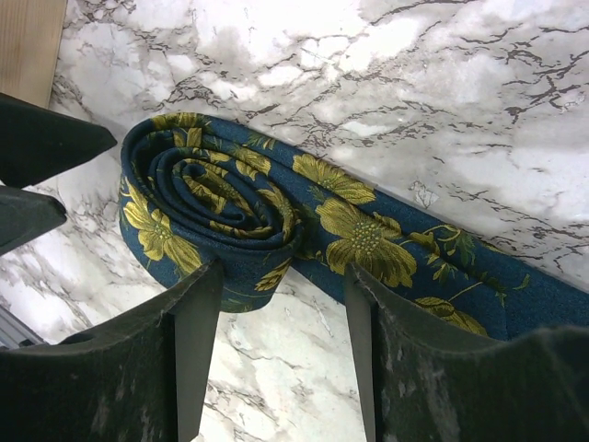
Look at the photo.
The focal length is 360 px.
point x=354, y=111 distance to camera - 0.153 meters
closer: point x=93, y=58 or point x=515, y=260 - point x=515, y=260
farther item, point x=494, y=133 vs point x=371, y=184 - point x=371, y=184
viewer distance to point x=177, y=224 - 0.150 meters
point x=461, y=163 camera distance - 0.136 meters
